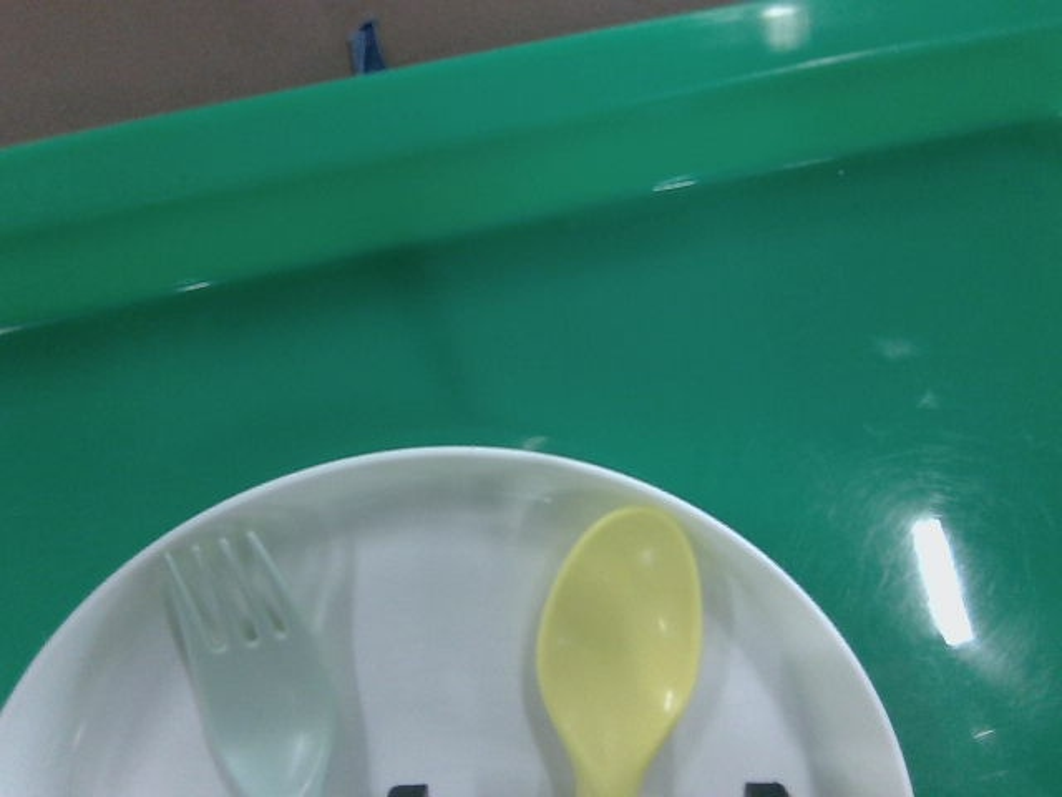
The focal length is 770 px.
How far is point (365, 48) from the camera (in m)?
0.16
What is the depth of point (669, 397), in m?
0.17
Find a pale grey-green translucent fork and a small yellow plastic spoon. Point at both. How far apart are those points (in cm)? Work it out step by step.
Pale grey-green translucent fork: pixel (259, 679), depth ≈ 15.9 cm
Small yellow plastic spoon: pixel (618, 663), depth ≈ 16.1 cm
Difference across the image ≈ 7.4 cm
Depth difference = 16.1 − 15.9 = 0.2 cm
Straight-line distance = √(difference across the image² + depth difference²) = √(7.4² + 0.2²) = 7.4 cm
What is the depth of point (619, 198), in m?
0.17
